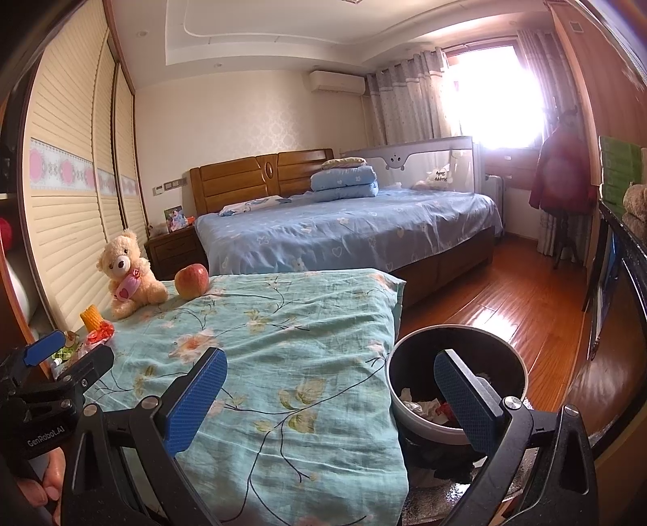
nearer of point [336, 180] and point [397, 159]: point [336, 180]
point [257, 290] or the bin at [521, 364] nearer camera: the bin at [521, 364]
viewer distance to point [386, 142]: 10 ft
estimated 3D distance, the bin at [521, 364] to point [229, 138]: 10 ft
point [229, 138] z-depth: 8 ft
